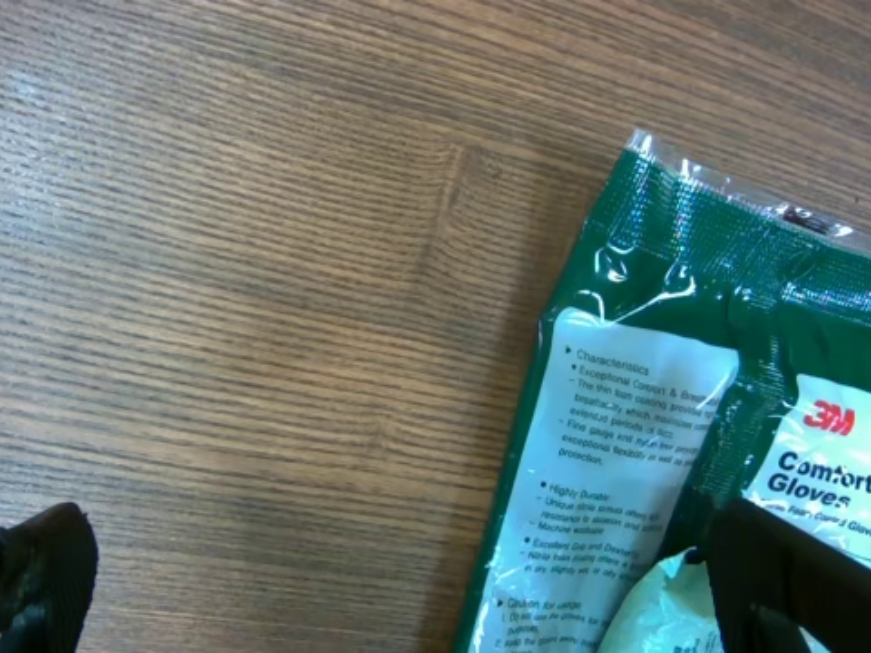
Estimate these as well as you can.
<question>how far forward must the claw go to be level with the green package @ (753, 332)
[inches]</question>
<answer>2.8in</answer>
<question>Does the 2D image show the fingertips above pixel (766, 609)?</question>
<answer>yes</answer>
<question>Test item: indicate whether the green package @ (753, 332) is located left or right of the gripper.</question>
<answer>right</answer>
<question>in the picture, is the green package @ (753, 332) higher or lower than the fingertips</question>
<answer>higher</answer>
